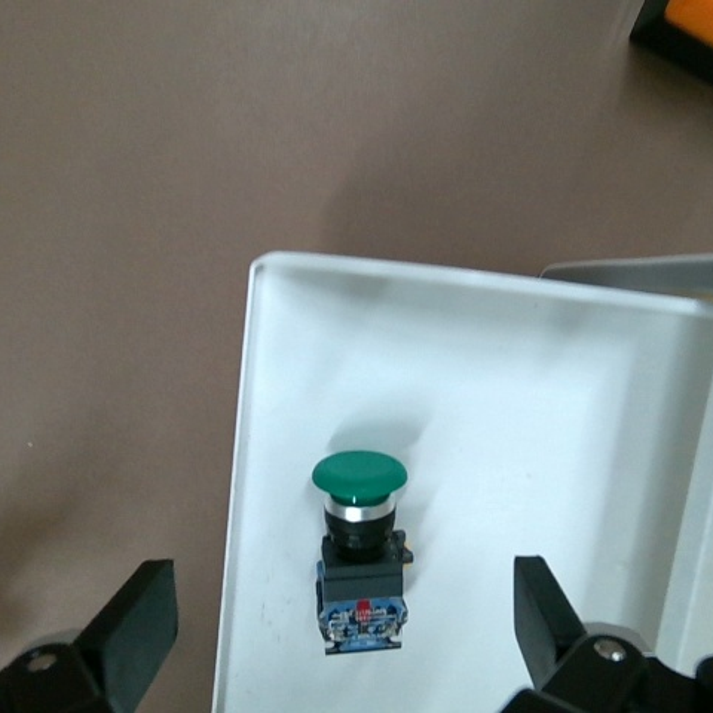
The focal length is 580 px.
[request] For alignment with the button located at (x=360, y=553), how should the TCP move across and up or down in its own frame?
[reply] It's 0.003 meters right and 0.027 meters down in the gripper's frame.
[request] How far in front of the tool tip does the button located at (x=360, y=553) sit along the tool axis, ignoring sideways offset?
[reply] Around 0.066 meters forward.
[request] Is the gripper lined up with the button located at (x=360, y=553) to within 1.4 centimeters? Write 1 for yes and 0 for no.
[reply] 0
